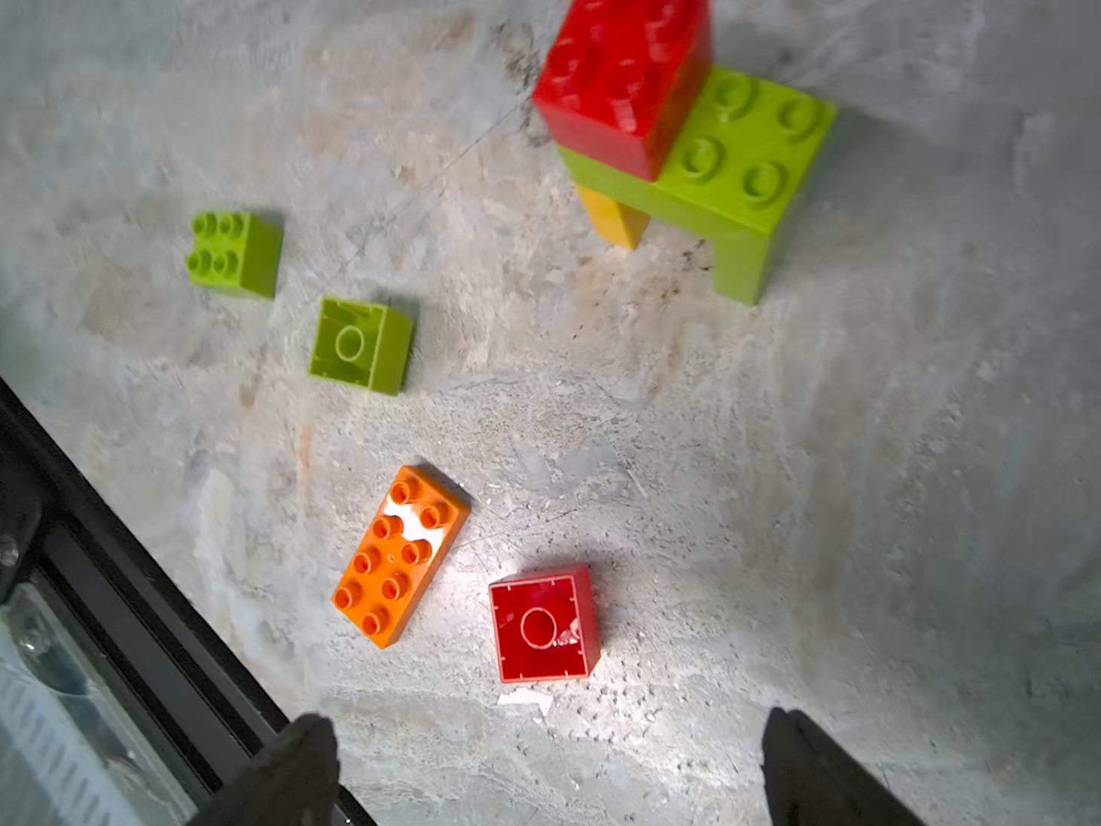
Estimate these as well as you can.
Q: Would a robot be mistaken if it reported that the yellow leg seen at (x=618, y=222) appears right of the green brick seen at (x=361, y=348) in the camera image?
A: No.
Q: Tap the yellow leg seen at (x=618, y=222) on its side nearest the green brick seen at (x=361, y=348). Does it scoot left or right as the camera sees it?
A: Right.
